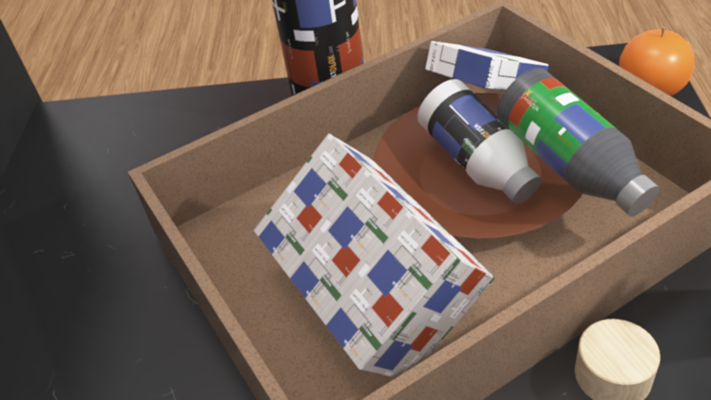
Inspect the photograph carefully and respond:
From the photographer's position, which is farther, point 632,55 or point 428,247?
point 632,55

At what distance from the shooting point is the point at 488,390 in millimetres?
511

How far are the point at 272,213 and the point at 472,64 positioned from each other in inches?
8.67

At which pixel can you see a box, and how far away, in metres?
(370, 259), 0.506 metres

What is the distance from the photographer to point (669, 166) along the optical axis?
631mm

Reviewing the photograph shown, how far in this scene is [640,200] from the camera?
544 millimetres

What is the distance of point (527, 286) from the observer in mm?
575

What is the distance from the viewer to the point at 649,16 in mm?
2000

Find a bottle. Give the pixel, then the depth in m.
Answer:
(478,140), 0.618 m

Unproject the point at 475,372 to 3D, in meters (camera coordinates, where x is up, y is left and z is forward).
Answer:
(-0.113, -0.079, 0.484)

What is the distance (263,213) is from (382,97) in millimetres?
163

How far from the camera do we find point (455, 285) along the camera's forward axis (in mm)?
488

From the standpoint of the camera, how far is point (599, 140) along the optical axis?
553mm

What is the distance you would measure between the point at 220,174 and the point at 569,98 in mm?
303

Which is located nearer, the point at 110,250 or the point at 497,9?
the point at 110,250

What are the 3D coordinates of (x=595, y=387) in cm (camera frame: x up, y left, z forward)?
(-12.5, -16.0, 49.4)

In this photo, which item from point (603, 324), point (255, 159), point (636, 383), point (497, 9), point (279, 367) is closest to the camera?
point (636, 383)

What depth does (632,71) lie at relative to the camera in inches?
27.34

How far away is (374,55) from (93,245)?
4.744ft
